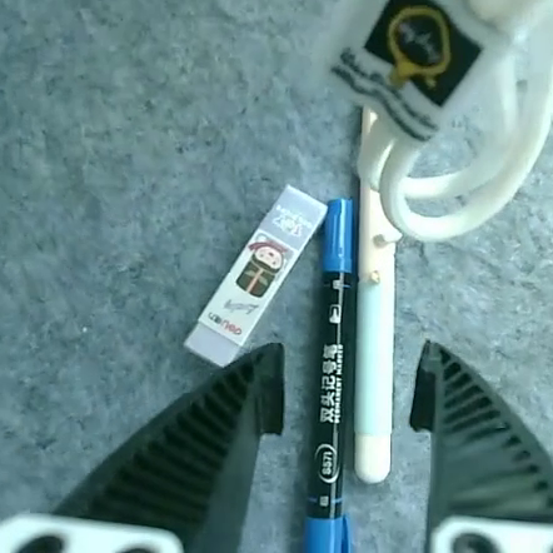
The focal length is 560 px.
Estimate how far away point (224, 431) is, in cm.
9.9
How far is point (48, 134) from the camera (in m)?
0.191
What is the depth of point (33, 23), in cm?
19.8
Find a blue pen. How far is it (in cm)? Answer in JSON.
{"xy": [334, 367], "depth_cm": 17.8}
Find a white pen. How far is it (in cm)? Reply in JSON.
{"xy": [372, 367], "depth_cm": 17.9}
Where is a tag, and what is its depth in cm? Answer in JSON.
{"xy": [417, 34], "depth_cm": 8.9}
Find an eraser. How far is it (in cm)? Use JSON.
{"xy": [257, 275], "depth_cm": 17.5}
